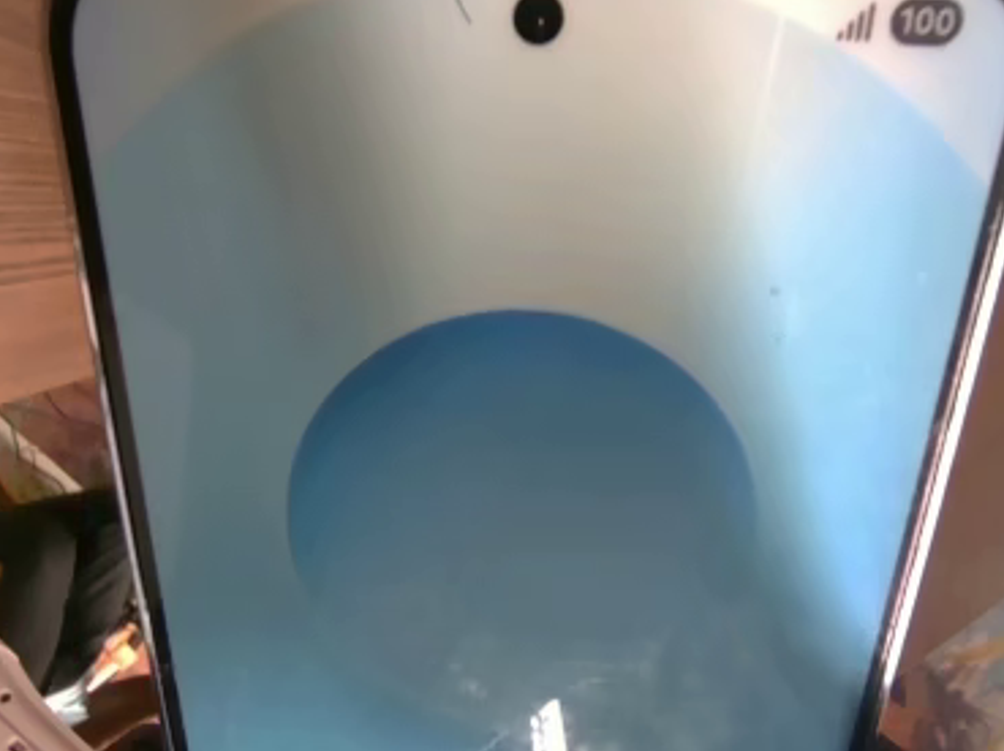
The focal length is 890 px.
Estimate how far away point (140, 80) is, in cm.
6.6
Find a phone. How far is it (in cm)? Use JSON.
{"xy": [548, 229], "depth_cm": 6.8}
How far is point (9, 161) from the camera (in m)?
0.464
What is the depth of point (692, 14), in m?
0.062
